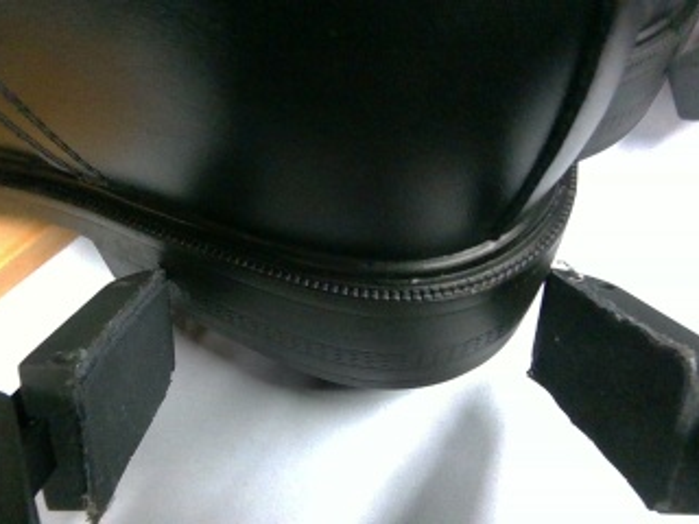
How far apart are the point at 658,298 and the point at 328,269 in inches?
4.24

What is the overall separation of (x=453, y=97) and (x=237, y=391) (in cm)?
8.7

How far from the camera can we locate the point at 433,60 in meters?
0.058

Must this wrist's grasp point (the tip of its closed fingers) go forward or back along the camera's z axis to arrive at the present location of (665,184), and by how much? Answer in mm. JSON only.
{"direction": "forward", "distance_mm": 41}

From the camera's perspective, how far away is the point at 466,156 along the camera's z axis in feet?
0.226

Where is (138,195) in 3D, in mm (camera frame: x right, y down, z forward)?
(-38, -12, 82)

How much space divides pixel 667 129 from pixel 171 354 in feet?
0.563

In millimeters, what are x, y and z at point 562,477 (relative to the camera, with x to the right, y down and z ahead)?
(48, 49, 112)

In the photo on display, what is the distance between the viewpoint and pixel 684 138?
0.541ft

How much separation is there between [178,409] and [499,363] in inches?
3.21

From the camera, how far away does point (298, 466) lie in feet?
0.359

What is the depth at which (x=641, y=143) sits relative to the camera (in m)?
0.163

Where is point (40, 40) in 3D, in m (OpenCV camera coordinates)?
(-0.043, -0.031, 0.062)

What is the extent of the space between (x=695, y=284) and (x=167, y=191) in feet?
0.462

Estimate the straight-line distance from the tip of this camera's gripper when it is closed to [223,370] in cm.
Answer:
3.9

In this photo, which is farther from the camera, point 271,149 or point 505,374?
point 505,374

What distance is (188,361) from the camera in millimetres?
119

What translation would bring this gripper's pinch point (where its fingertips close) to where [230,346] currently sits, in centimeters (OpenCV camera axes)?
(-3.2, 1.4, 0.8)

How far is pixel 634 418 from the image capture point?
0.073m

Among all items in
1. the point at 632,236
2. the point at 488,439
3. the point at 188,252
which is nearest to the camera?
the point at 188,252

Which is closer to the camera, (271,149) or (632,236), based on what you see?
(271,149)

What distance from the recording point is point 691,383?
2.51 inches

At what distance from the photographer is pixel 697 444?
66mm

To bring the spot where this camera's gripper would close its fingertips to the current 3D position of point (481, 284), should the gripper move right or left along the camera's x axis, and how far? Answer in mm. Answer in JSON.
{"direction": "right", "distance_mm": 19}

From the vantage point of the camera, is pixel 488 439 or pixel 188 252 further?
pixel 488 439

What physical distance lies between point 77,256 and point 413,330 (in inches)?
4.17

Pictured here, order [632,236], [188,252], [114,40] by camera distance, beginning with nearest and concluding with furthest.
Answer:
[114,40]
[188,252]
[632,236]
